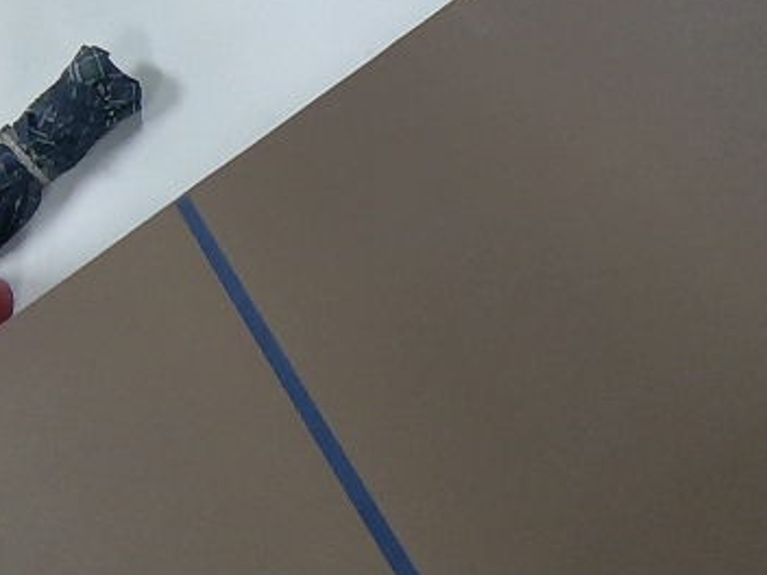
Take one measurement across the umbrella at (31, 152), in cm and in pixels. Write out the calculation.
True span ~ 5.7 cm
Edge pixels: (6, 127), (55, 176)
Apparent span = sqrt((55 - 6)**2 + (176 - 127)**2) = 69 px
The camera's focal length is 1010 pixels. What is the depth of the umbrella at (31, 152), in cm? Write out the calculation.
Depth = focal length * true span / apparent span = 1010 * 5.7 / 69 = 83.4 cm
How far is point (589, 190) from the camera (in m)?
0.557
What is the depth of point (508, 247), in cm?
55.6
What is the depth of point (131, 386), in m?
0.588
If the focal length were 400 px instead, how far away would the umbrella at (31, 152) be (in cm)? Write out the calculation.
Depth = focal length * true span / apparent span = 400 * 5.7 / 69 = 33.0 cm
